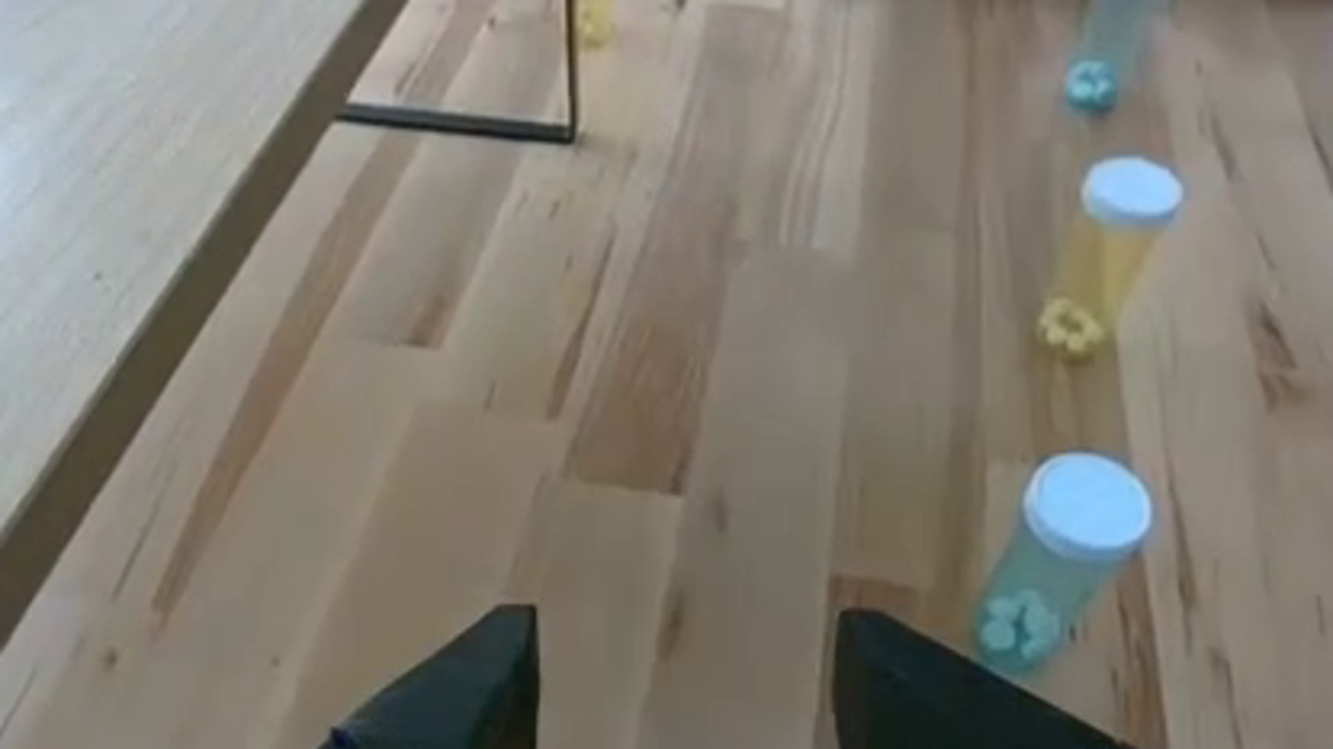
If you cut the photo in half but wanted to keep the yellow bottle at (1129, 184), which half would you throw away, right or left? left
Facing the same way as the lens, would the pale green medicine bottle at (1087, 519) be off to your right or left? right
